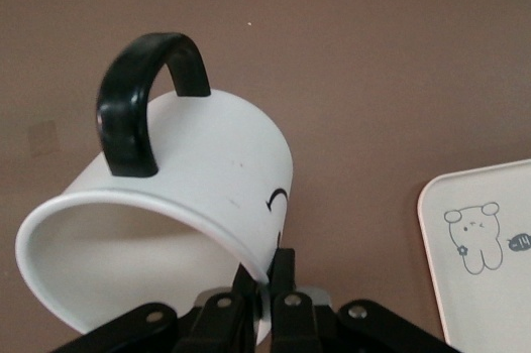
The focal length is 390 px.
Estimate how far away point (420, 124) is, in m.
0.394
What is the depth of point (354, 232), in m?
0.362
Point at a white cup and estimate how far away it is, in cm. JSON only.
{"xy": [143, 230], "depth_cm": 18.5}
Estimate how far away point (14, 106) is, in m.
0.346
